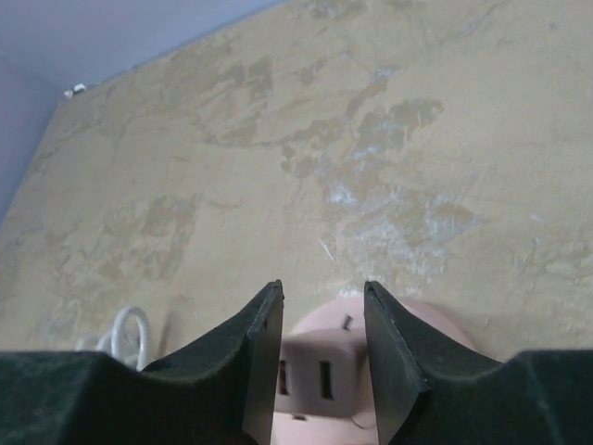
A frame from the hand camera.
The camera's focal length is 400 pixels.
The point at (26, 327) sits 43.1 centimeters from the camera.
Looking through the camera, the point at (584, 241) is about 17.9 centimeters away.
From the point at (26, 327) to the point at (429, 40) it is 46.6 centimeters.
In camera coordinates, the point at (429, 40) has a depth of 28.5 centimeters.
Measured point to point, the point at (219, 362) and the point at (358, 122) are 24.2 centimeters apart.
